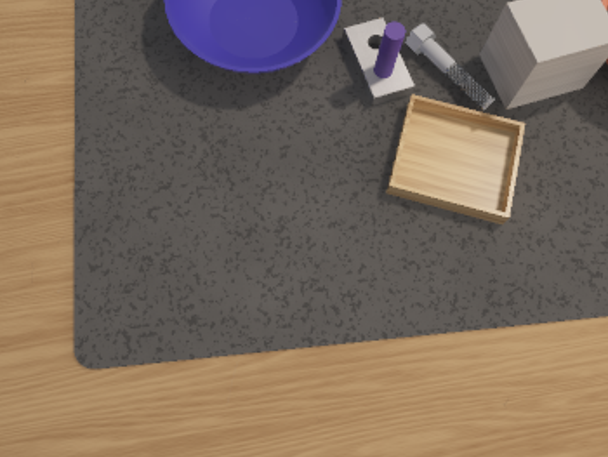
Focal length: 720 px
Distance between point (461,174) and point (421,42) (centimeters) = 10
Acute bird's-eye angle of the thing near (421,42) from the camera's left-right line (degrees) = 50
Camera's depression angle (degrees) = 72
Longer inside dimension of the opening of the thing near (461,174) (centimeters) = 7
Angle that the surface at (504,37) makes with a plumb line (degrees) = 0
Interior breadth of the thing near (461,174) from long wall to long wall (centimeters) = 7
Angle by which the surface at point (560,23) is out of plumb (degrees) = 90
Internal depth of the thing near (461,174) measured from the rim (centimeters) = 1
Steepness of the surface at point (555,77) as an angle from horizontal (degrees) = 90
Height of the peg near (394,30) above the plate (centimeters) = 5
